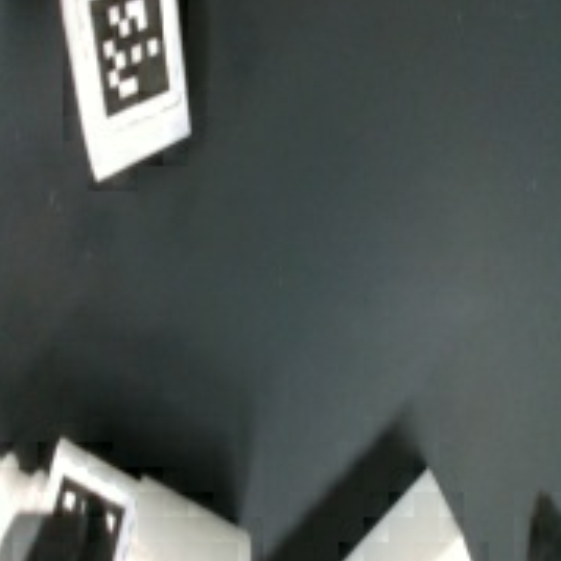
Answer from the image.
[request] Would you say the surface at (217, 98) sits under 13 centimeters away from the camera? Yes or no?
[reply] no
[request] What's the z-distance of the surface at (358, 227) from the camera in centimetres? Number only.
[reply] 18.2
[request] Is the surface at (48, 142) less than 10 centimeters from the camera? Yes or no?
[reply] no
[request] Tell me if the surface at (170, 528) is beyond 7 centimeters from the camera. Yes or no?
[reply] yes
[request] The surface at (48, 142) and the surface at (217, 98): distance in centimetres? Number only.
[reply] 5.7
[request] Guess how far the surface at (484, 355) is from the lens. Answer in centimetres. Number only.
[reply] 19.4
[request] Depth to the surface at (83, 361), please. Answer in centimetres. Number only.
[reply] 18.0
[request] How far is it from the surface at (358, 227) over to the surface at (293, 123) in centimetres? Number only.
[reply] 3.3
